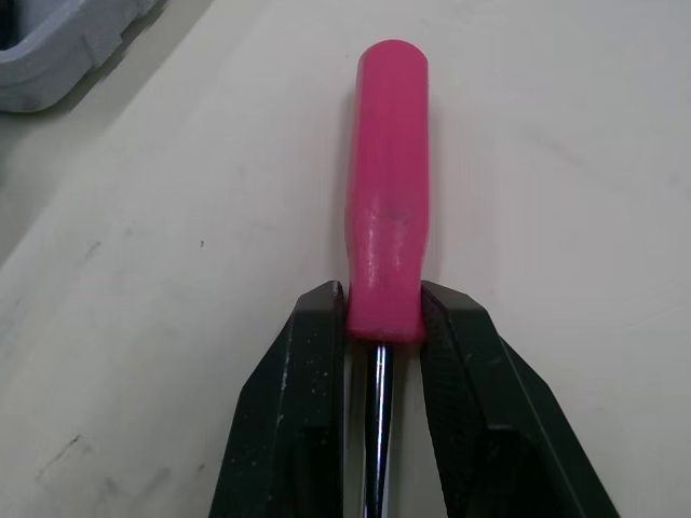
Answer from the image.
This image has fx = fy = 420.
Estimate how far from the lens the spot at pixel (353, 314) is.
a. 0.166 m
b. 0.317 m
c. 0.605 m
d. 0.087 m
d. 0.087 m
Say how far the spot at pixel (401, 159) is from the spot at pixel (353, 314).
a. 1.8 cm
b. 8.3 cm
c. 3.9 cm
c. 3.9 cm
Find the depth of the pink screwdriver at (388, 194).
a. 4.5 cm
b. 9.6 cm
b. 9.6 cm
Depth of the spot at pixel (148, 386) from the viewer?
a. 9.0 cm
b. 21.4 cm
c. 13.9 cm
a. 9.0 cm
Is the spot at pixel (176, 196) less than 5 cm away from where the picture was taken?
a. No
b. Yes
a. No
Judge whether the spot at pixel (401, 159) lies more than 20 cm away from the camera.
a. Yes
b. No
b. No
